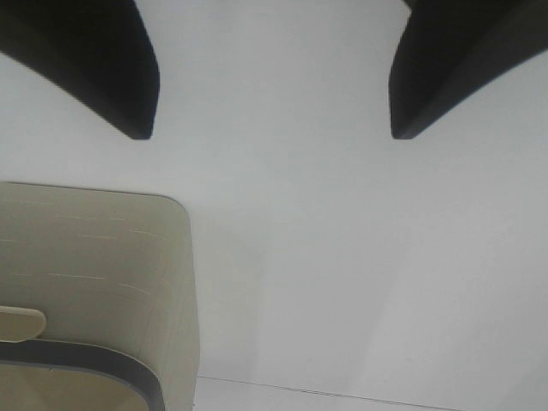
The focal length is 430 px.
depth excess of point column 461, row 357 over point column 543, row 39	49.6 cm.
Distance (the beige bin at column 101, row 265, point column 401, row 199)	28.3 cm.
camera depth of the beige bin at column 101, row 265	36.1 cm.
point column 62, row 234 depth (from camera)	38.5 cm.
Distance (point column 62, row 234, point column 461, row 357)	50.4 cm.
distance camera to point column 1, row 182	43.8 cm.
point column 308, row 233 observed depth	45.9 cm.
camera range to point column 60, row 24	7.4 cm.
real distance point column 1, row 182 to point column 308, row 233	31.7 cm.
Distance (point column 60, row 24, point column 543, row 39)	8.0 cm.
